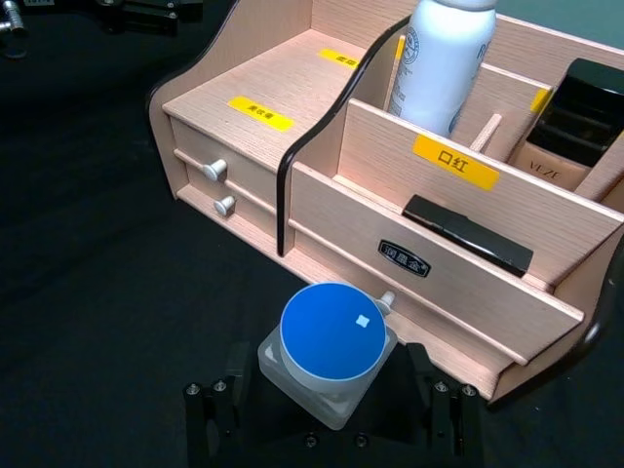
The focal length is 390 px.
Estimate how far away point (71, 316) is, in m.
0.245
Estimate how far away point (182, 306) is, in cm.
25.4
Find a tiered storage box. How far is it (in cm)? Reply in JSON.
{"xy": [284, 108], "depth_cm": 26.4}
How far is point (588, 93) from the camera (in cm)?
18.5
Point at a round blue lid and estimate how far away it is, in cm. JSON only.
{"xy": [331, 341], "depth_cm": 18.8}
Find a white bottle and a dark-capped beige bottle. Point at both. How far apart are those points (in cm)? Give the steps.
White bottle: at (444, 58), depth ≈ 19.8 cm
Dark-capped beige bottle: at (575, 117), depth ≈ 19.4 cm
Difference across the image ≈ 7.3 cm
Depth difference = 19.8 − 19.4 = 0.4 cm
Straight-line distance = √(difference across the image² + depth difference²) = √(7.3² + 0.4²) = 7.3 cm
